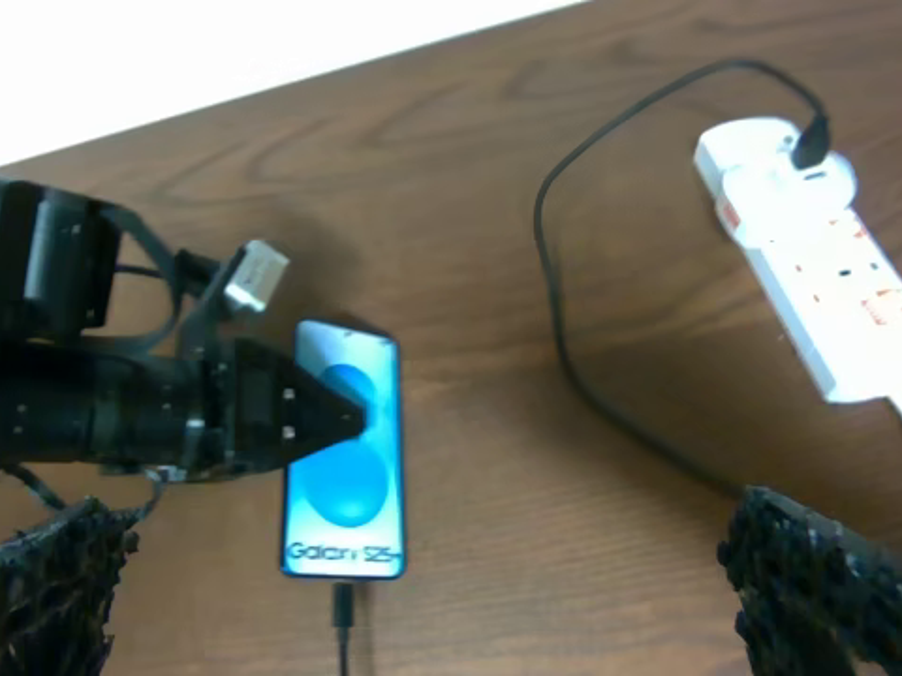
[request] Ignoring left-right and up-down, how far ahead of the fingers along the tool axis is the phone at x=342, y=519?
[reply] About 20.2 cm
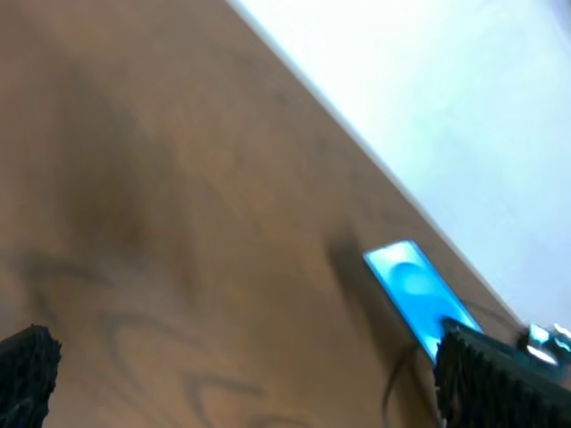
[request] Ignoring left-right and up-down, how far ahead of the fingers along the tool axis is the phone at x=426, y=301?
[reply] About 27.6 cm
